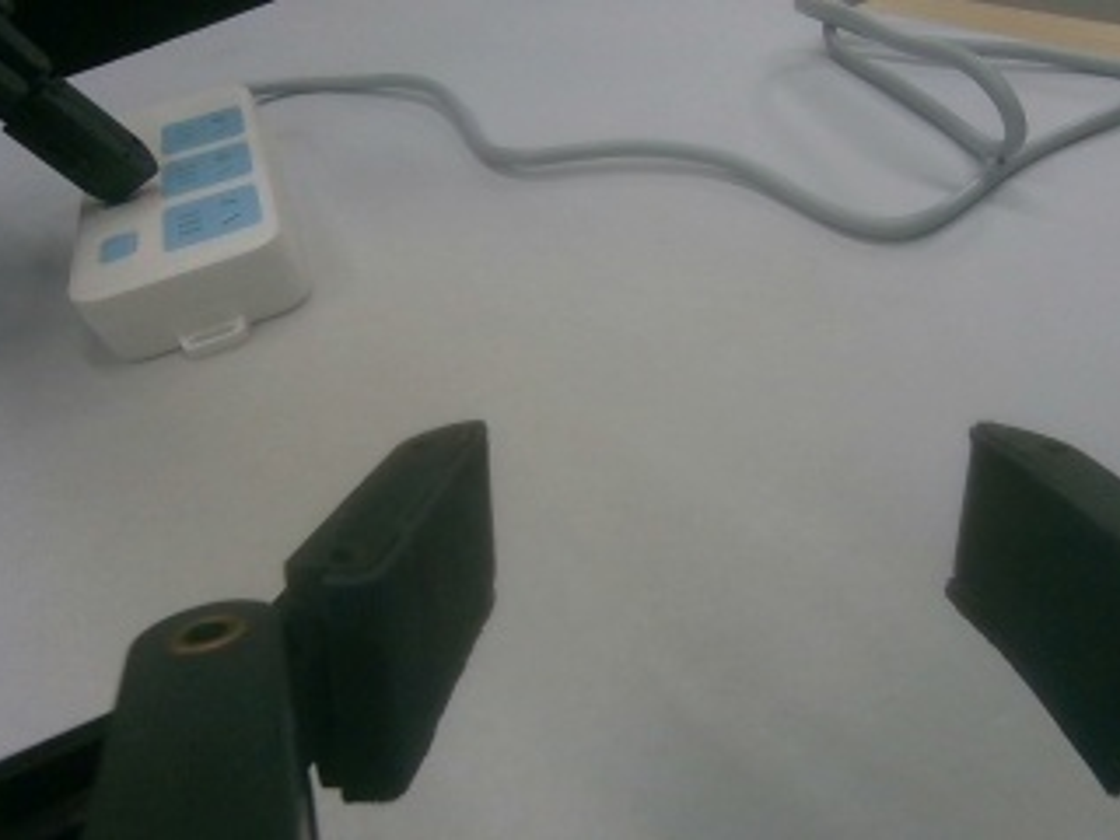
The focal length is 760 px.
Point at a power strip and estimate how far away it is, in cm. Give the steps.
Location: (183, 271)
Edges: (75, 263), (276, 201)
Size in the image = √((276 − 75)² + (263 − 201)²) = 210 px
True size ≈ 6.9 cm
Depth = focal length × true size ÷ size in the image = 760 × 6.9 ÷ 210 = 25.0 cm
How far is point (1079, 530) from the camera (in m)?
0.080
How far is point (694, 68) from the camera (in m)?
0.389
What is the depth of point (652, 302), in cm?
26.4
